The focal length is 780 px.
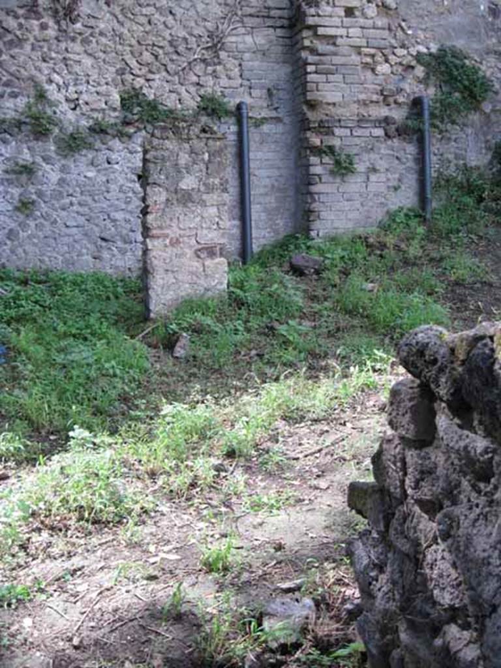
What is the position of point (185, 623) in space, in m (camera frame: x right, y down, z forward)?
(-0.25, 1.10, 2.96)

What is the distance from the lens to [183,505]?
161 inches

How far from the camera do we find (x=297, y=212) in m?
10.0

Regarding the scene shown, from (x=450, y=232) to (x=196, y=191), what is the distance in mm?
3671

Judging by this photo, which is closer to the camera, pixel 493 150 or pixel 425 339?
pixel 425 339

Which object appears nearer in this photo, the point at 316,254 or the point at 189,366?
the point at 189,366

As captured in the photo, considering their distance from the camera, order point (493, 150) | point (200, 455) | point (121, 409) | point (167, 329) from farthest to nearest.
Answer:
point (493, 150) > point (167, 329) > point (121, 409) > point (200, 455)

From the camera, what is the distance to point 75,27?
30.5 feet

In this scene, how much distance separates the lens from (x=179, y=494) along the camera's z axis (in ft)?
13.7

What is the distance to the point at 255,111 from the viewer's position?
983 centimetres

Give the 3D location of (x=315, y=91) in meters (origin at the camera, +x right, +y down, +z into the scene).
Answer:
(0.80, -2.99, 9.59)

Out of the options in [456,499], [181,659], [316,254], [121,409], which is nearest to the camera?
[456,499]

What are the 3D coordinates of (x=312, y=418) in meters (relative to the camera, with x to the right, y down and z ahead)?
(0.41, 0.57, 5.21)

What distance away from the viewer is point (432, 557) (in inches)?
84.8

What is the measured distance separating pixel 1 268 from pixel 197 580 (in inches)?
260

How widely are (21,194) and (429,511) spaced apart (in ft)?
26.1

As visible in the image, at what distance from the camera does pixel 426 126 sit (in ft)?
33.2

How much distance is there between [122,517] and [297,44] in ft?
24.6

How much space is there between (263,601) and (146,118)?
24.7 feet

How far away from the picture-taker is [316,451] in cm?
470

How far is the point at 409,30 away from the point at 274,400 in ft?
22.1

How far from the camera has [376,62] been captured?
32.7 ft

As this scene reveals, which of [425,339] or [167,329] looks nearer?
[425,339]
